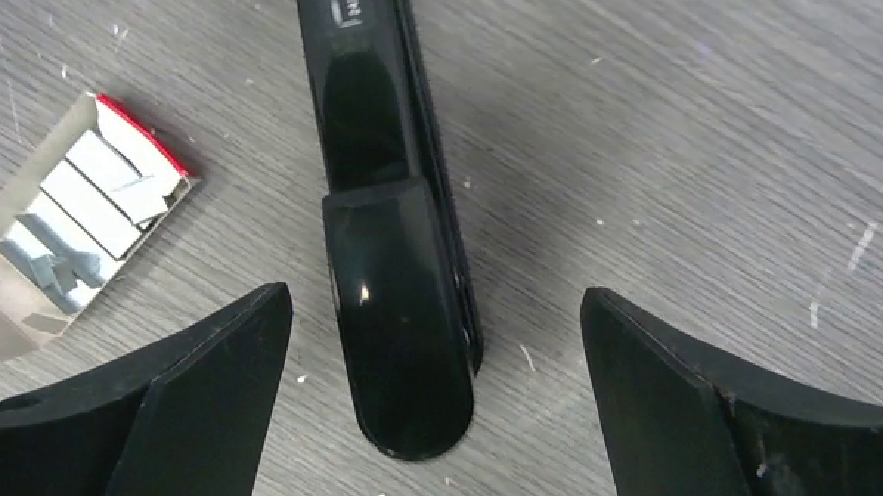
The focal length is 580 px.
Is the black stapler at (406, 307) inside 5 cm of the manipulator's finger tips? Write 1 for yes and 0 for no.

1

